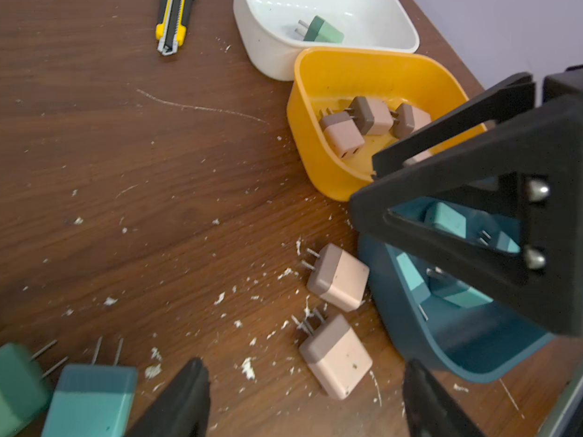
[request] Report the teal plug at pixel (90, 410)'s offset above or below the gripper's aim line in the end effector's frame. Give it in mm. Use signs: + is down.
[reply] +104
[request] Range to the teal bin at pixel (473, 342)? Give it in mm.
[reply] 311
[request] if the hand moves 30 millimetres straight ahead, does it still fall short of the teal plug at pixel (90, 410)
Reply YES or NO.
[reply] YES
[request] Say whether the teal bin at pixel (473, 342) is left of the gripper. Reply YES or NO.
[reply] NO
